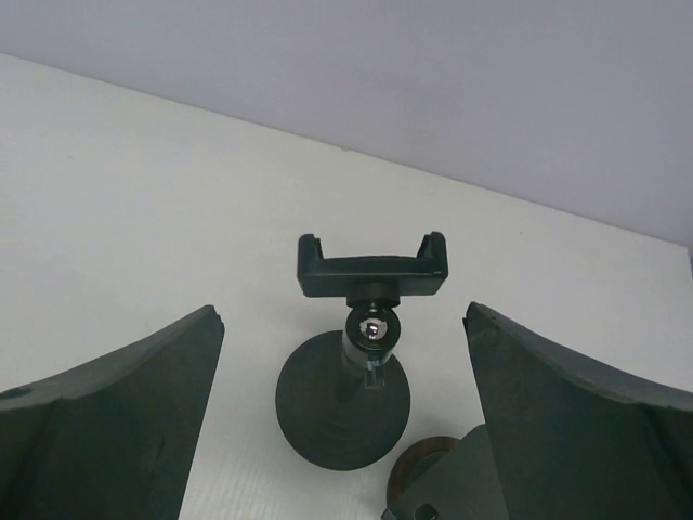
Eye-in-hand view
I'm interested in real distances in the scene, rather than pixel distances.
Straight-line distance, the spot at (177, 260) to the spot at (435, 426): 280 mm.
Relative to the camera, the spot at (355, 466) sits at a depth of 327 mm.
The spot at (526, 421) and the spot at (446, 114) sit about 367 mm from each other.
